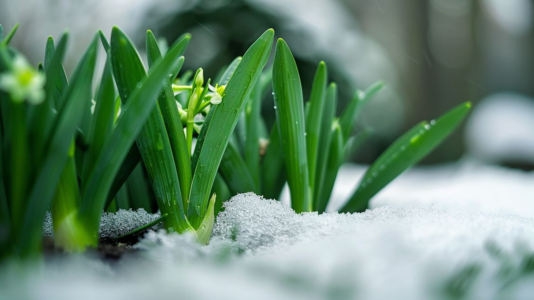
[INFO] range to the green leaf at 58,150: 326 millimeters
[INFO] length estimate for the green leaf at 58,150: 135 millimeters
